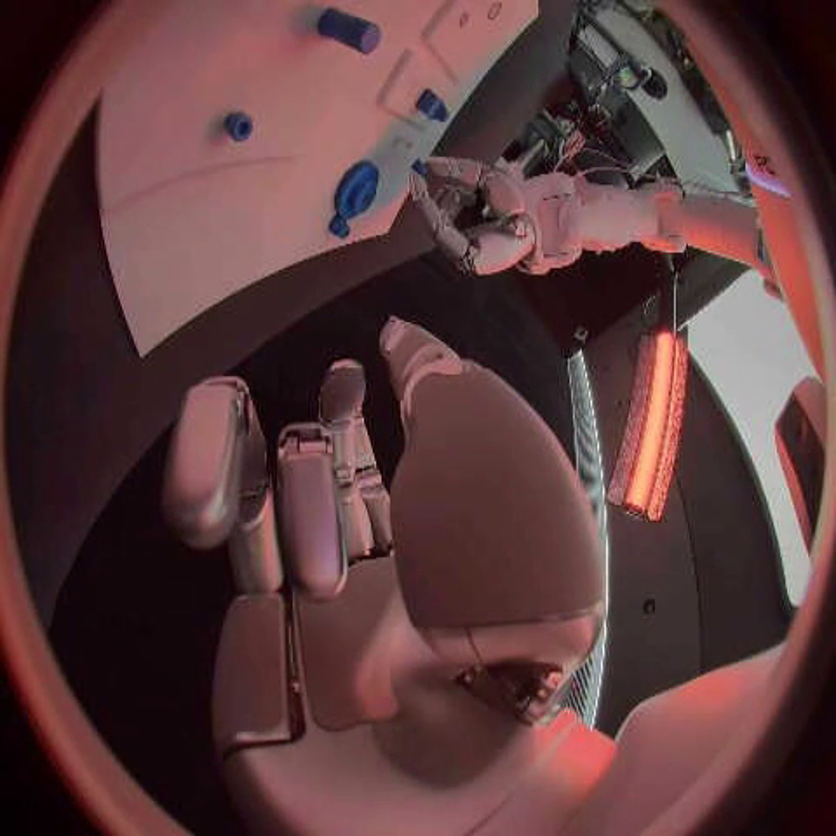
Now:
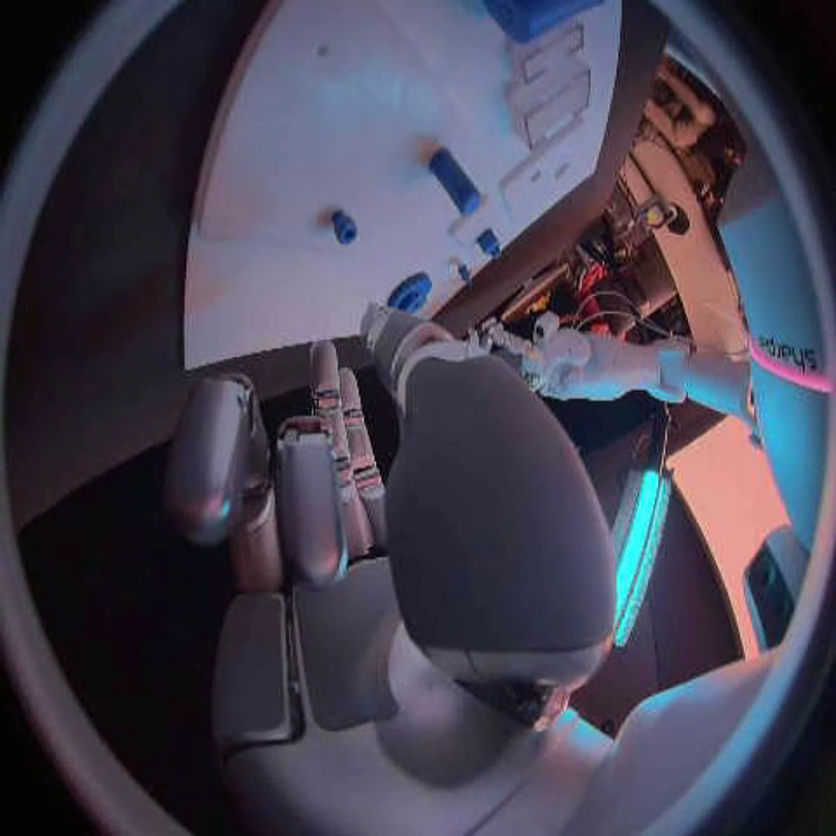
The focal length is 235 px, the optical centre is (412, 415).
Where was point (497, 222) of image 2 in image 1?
[434, 80]
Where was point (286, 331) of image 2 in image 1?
[228, 274]
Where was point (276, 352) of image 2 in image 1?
[226, 302]
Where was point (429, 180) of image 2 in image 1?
[328, 46]
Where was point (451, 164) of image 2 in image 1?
[342, 18]
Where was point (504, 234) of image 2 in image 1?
[448, 94]
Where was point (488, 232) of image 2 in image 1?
[427, 93]
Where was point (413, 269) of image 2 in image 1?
[350, 160]
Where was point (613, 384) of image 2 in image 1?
[609, 240]
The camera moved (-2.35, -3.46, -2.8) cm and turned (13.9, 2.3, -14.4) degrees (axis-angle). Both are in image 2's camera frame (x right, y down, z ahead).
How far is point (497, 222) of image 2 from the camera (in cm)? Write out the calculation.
In image 1: (434, 80)
Lens distortion: too large to triangulate
Depth by eye ≈ 24.1 cm
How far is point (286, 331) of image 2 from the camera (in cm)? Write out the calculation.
In image 1: (228, 274)
Lens distortion: too large to triangulate
Depth by eye ≈ 20.2 cm
